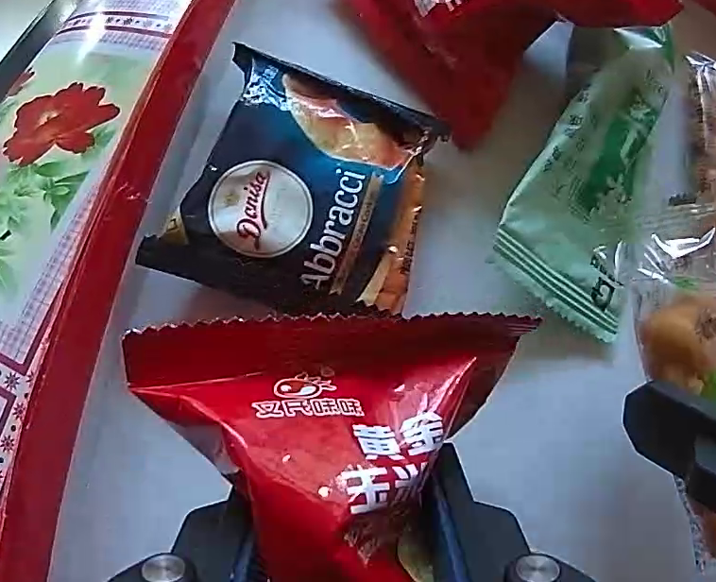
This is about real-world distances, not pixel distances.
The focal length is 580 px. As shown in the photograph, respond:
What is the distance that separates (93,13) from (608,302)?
7.88 inches

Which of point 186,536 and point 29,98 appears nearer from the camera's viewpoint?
point 186,536

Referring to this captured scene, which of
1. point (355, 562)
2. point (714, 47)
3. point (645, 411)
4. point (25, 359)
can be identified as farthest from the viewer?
point (714, 47)

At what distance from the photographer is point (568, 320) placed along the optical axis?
15.0cm

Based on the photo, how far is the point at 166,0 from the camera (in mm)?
179

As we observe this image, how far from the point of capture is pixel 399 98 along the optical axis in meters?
0.160

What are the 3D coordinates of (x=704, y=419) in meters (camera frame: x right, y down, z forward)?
(0.067, 0.025, 0.097)

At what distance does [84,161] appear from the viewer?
0.500ft

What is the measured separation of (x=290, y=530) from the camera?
0.258 feet

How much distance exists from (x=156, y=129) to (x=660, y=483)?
161mm

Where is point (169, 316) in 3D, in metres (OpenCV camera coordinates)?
(-0.045, 0.006, 0.134)

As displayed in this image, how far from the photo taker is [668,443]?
105mm

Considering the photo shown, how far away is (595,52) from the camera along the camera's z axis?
152 mm

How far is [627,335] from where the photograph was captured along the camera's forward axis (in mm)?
153

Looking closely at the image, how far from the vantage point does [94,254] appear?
116 millimetres

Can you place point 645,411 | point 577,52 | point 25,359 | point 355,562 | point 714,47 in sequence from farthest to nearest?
point 714,47 → point 577,52 → point 25,359 → point 645,411 → point 355,562

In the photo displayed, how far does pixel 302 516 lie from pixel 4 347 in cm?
10.2

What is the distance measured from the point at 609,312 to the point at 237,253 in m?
0.100

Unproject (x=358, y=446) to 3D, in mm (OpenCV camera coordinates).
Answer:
(0, 24, 89)

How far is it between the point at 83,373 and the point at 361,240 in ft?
0.230

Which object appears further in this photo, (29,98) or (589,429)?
(29,98)

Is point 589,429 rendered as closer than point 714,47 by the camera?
Yes

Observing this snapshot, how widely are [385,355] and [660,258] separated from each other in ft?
0.231
